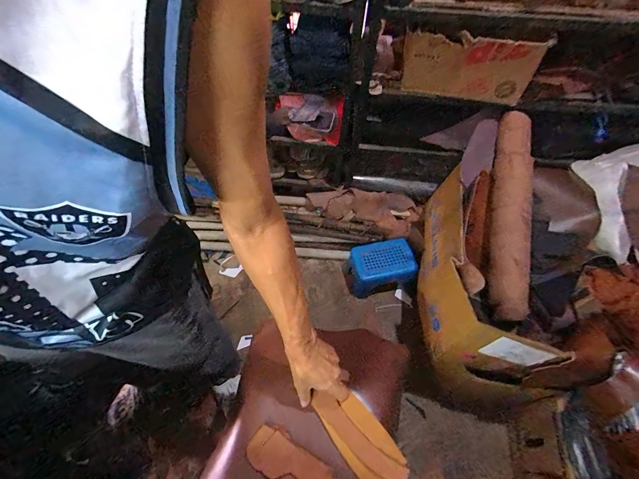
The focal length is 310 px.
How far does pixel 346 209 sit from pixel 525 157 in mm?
697

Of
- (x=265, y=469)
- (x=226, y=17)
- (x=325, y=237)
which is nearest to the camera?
(x=226, y=17)

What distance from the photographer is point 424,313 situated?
1242mm

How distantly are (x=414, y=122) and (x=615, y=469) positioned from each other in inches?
44.70

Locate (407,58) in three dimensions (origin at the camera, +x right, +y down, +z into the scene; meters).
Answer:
(0.277, -0.571, 0.974)

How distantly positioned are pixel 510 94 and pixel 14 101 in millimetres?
1088

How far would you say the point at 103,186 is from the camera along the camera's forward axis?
18.6cm

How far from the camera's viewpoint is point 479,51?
2.658ft

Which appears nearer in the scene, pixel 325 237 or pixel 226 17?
pixel 226 17

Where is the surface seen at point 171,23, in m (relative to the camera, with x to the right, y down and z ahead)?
(-0.068, -0.100, 0.142)

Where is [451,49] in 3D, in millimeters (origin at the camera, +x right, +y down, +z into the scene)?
(363, -521, 845)

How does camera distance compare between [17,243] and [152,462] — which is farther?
[152,462]

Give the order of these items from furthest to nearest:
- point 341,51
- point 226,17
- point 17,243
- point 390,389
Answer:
point 390,389, point 341,51, point 17,243, point 226,17

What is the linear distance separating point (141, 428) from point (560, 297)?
1446 mm

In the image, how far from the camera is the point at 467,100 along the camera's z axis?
1043 mm

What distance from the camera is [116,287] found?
358 mm

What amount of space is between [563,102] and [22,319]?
4.917 ft

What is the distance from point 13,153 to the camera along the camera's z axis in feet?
0.517

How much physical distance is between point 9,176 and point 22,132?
3.8cm

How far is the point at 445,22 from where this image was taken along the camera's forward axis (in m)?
0.813

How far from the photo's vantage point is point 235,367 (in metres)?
1.032

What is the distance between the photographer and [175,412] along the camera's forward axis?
1063 mm

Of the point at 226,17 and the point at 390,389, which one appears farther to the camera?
the point at 390,389
